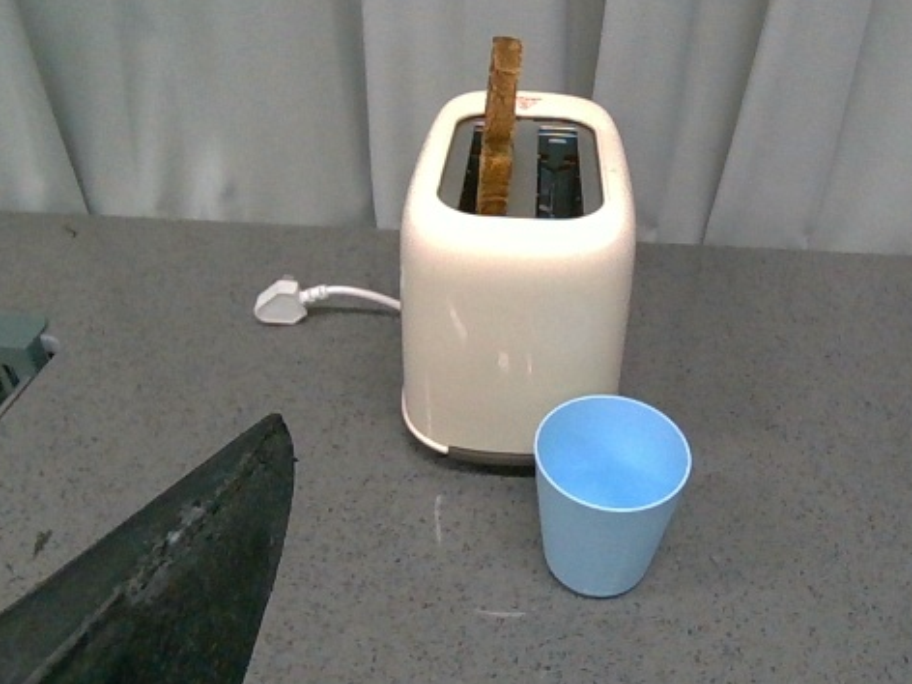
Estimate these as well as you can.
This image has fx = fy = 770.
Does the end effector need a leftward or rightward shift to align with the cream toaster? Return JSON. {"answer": "left"}
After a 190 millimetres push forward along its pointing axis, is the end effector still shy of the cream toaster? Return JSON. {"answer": true}
